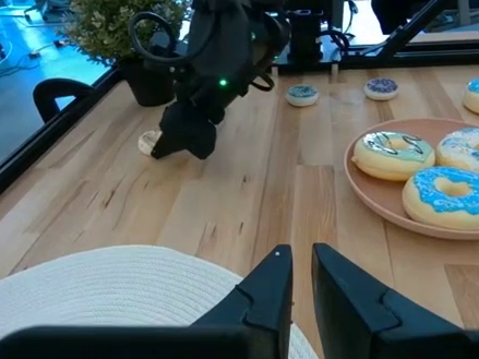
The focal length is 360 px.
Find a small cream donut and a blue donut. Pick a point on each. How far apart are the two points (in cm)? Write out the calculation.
Small cream donut: at (392, 153), depth ≈ 35.6 cm
Blue donut: at (477, 203), depth ≈ 29.3 cm
Difference across the image ≈ 7.1 cm
Depth difference = 35.6 − 29.3 = 6.3 cm
Straight-line distance = √(difference across the image² + depth difference²) = √(7.1² + 6.3²) = 9.5 cm
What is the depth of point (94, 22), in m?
0.455
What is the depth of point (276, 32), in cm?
37.6
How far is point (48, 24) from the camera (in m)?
4.170
